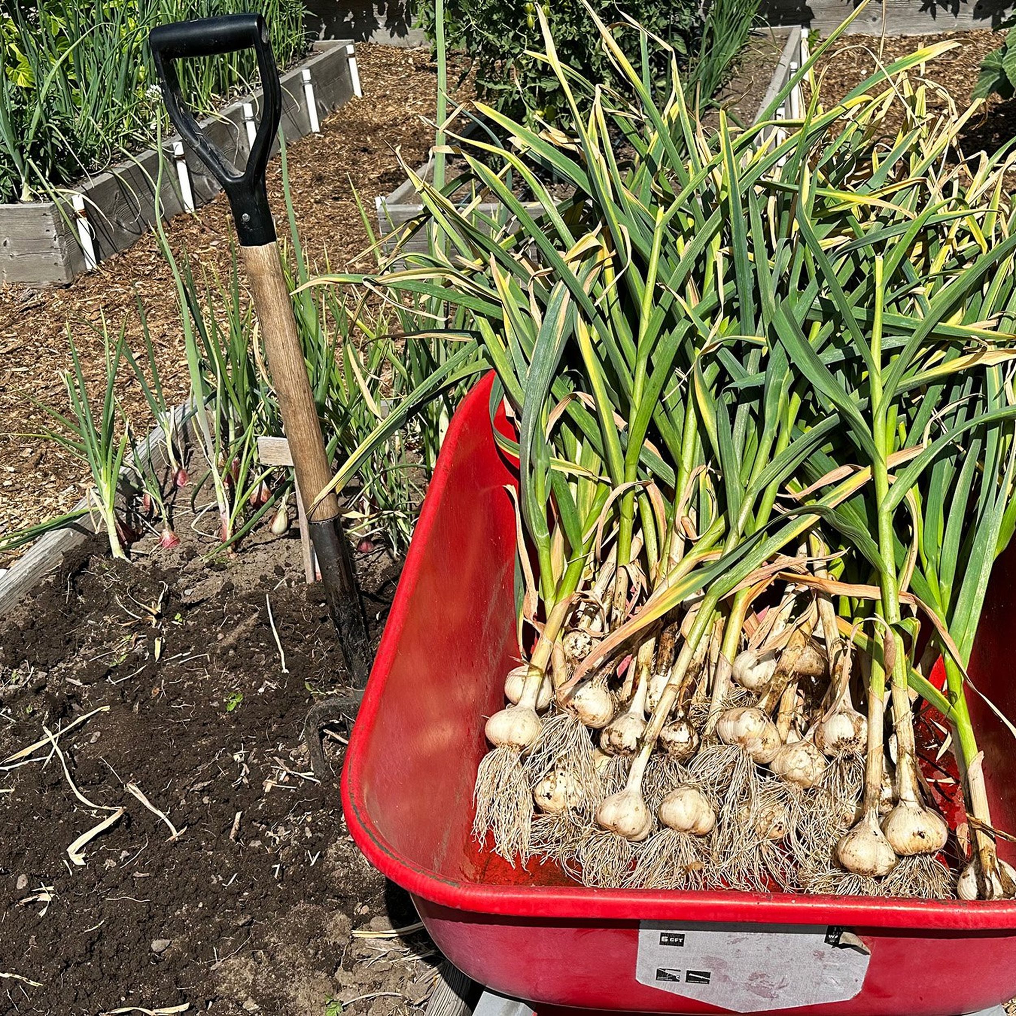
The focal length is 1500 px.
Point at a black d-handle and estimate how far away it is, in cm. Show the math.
Location: (185, 120)
Endpoints: (201, 18), (262, 244)
Apparent size = sqrt((262 - 201)**2 + (244 - 18)**2) = 234 px
Real size ~ 23.6 cm
Depth = focal length * real size / apparent size = 1500 * 23.6 / 234 = 151.3 cm
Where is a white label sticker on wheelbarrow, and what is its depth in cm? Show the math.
Location: (751, 964)
Endpoints: (639, 958), (867, 968)
Apparent size = sqrt((867 - 639)**2 + (968 - 958)**2) = 228 px
Real size ~ 19.0 cm
Depth = focal length * real size / apparent size = 1500 * 19.0 / 228 = 125.0 cm
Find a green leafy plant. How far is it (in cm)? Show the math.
Location: (96, 435)
Endpoints: (69, 329), (116, 557)
Apparent size = sqrt((116 - 69)**2 + (557 - 329)**2) = 233 px
Real size ~ 30.9 cm
Depth = focal length * real size / apparent size = 1500 * 30.9 / 233 = 198.9 cm
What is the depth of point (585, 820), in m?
1.44
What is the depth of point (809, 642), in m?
1.47
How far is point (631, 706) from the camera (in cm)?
145.5
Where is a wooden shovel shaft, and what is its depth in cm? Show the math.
Location: (307, 454)
Endpoints: (258, 247), (362, 686)
Apparent size = sqrt((362 - 258)**2 + (686 - 247)**2) = 451 px
Real size ~ 50.5 cm
Depth = focal length * real size / apparent size = 1500 * 50.5 / 451 = 168.0 cm
